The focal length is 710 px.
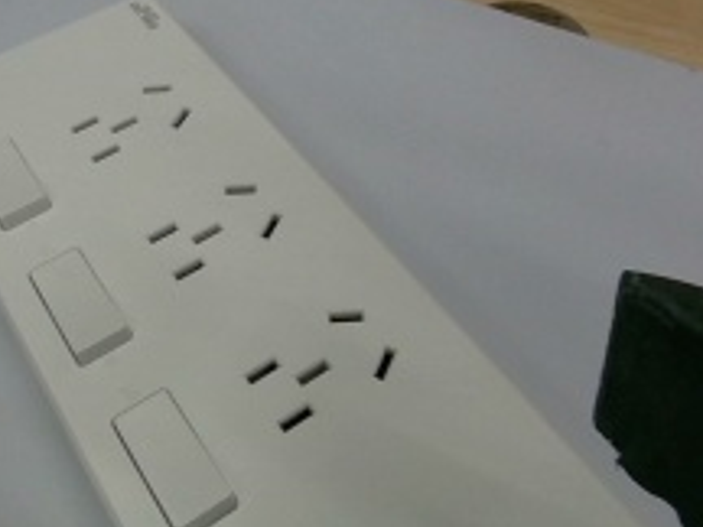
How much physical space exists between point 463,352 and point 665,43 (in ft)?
0.624

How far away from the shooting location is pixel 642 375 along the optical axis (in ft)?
0.305

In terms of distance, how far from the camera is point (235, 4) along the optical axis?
0.252m

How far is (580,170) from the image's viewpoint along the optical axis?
0.736 ft

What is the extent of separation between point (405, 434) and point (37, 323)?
0.085m

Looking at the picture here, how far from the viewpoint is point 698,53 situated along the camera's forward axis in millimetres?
290

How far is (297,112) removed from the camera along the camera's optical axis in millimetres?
227

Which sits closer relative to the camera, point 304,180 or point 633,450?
point 633,450

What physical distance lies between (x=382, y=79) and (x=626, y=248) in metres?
0.090

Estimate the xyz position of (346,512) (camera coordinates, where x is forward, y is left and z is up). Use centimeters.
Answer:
(13.9, 0.2, -4.8)

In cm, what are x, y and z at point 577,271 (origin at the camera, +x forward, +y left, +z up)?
(20.5, -5.9, -0.2)

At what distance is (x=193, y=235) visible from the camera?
0.552 ft

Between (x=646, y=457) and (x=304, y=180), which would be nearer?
(x=646, y=457)

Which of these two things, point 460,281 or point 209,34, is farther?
point 209,34

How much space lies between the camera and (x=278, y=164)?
18.3 cm

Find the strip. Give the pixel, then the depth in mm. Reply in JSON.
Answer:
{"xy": [248, 336], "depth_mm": 156}

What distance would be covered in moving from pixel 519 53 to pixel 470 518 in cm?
16.3

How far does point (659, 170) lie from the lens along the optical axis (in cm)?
22.7
